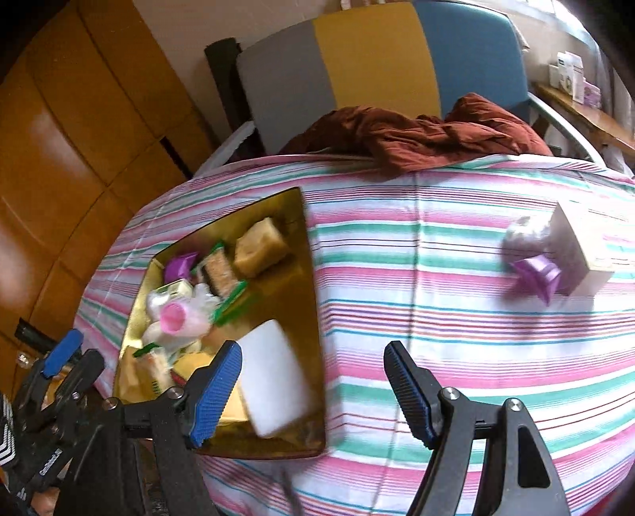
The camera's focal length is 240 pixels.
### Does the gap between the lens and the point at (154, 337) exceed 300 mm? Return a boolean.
false

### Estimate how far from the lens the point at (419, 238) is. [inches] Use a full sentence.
From the lens, the point at (419, 238) is about 9.8 in away.

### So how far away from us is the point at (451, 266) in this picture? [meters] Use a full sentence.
The point at (451, 266) sits 0.219 m from the camera.

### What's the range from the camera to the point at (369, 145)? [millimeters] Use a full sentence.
Measured from the camera, the point at (369, 145) is 324 mm away.

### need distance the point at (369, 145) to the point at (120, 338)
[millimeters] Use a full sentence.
Measured in 3D, the distance from the point at (369, 145) to the point at (120, 338) is 549 mm.

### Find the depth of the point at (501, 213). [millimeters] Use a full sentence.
Along the camera's viewing axis, the point at (501, 213) is 231 mm out.

